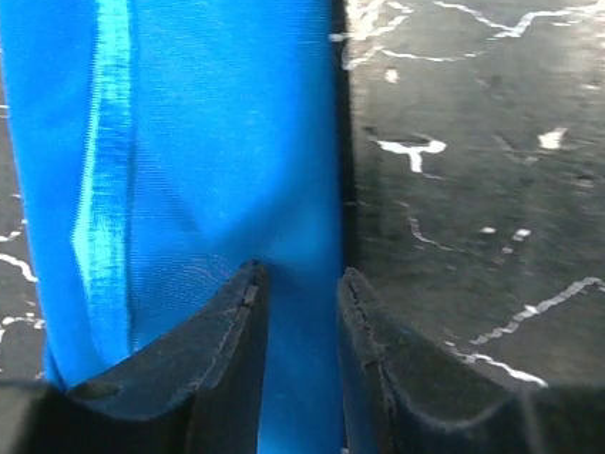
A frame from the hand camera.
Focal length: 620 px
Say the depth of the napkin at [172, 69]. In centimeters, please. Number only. 15.7
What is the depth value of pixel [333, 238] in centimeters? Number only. 16.4
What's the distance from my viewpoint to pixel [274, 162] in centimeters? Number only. 15.7
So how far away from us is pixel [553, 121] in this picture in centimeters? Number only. 15.1
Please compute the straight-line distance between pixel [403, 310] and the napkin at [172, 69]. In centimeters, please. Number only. 9.0
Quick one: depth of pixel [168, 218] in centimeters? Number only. 16.8
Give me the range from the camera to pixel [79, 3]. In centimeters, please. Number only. 16.0
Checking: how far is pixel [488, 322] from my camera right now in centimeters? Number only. 16.9
